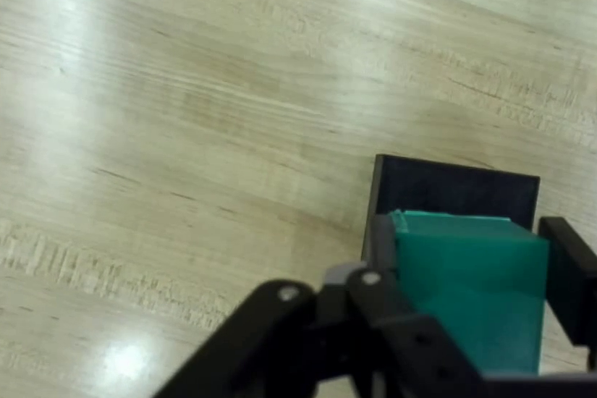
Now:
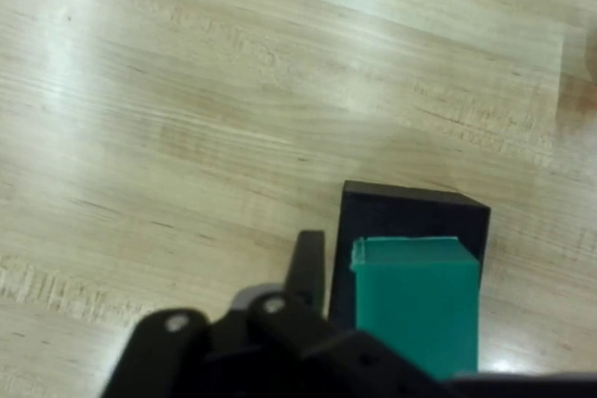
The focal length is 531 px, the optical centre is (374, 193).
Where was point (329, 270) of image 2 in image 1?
[358, 248]
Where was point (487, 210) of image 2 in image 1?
[537, 184]
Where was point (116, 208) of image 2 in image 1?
[134, 178]
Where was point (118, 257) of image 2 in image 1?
[134, 230]
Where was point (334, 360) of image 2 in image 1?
on the gripper
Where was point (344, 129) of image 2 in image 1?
[375, 101]
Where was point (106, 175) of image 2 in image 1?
[125, 143]
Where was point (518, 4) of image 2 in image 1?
out of view
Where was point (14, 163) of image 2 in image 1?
[29, 127]
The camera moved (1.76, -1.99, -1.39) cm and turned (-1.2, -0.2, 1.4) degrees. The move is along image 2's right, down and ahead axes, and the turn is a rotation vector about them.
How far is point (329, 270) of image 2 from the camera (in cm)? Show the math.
In image 1: (358, 248)
Lens distortion: small
With the camera's turn undone = (358, 248) rotated by (1.2, 0.2, -1.4) degrees = (361, 237)
Disparity in y = 237 - 270 = -33 px
Pixels from centre = 237 - 193 = 44 px
Depth = (focal length * move down - pixels from centre * move ahead) / disparity = (531 * (-1.99) - 44 * (-1.39)) / (-33) = (-1056.69 - (-61.16)) / (-33) = -995.53 / (-33) = 30.2 cm
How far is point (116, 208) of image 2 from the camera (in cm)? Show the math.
In image 1: (134, 178)
Lens distortion: small
With the camera's turn undone = (134, 178) rotated by (1.2, 0.2, -1.4) degrees = (136, 173)
Disparity in y = 173 - 208 = -35 px
Pixels from centre = 173 - 193 = -20 px
Depth = (focal length * move down - pixels from centre * move ahead) / disparity = (531 * (-1.99) - (-20) * (-1.39)) / (-35) = (-1056.69 - 27.8) / (-35) = -1084.49 / (-35) = 31.0 cm
